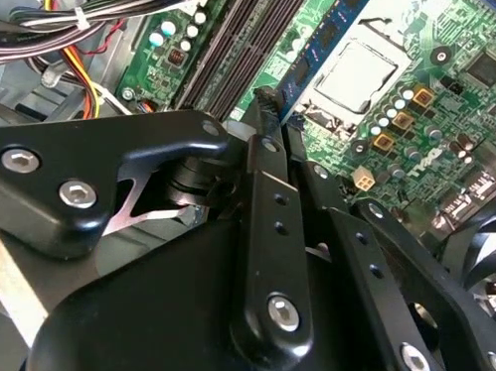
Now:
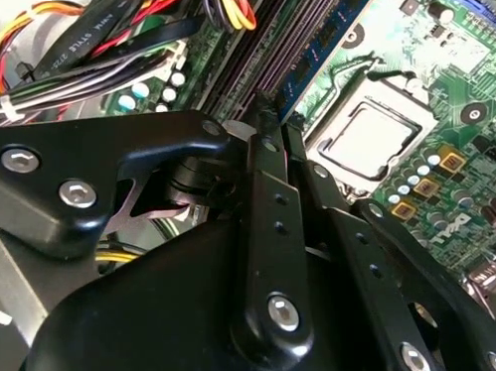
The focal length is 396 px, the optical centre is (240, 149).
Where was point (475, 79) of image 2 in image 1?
[441, 26]
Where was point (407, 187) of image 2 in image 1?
[386, 120]
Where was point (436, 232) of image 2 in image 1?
[412, 166]
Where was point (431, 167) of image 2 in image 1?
[406, 102]
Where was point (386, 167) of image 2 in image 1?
[368, 102]
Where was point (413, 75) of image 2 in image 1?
[391, 21]
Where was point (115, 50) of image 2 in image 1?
out of view
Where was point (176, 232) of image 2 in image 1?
hidden
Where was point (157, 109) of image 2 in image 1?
[181, 45]
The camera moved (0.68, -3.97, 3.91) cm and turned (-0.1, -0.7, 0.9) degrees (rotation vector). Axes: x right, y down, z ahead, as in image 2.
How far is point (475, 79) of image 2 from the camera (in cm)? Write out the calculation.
In image 1: (441, 26)
Lens distortion: small
With the camera's turn undone = (441, 26) rotated by (0.1, 0.7, -0.9) degrees = (445, 21)
Shift in y = 21 − 79 = -58 px
Pixels from centre = 21 − 149 = -128 px
Depth = (focal length × move down − pixels from centre × move ahead) / shift = (396 × (-3.97) − (-128) × 3.91) / (-58) = (-1572.12 − (-500.48)) / (-58) = -1071.64 / (-58) = 18.5 cm
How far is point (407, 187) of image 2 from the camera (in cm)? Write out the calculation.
In image 1: (386, 120)
Lens distortion: small
With the camera's turn undone = (386, 120) rotated by (0.1, 0.7, -0.9) degrees = (391, 117)
Shift in y = 117 − 187 = -70 px
Pixels from centre = 117 − 149 = -32 px
Depth = (focal length × move down − pixels from centre × move ahead) / shift = (396 × (-3.97) − (-32) × 3.91) / (-70) = (-1572.12 − (-125.12)) / (-70) = -1447 / (-70) = 20.7 cm
